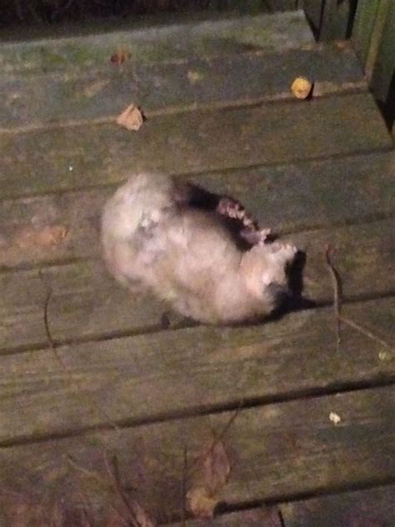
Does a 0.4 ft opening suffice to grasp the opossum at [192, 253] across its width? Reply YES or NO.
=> NO.
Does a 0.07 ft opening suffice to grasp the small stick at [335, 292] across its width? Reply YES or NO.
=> YES.
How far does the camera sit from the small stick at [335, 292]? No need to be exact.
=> 6 ft.
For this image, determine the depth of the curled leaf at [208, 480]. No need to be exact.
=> 5 ft.
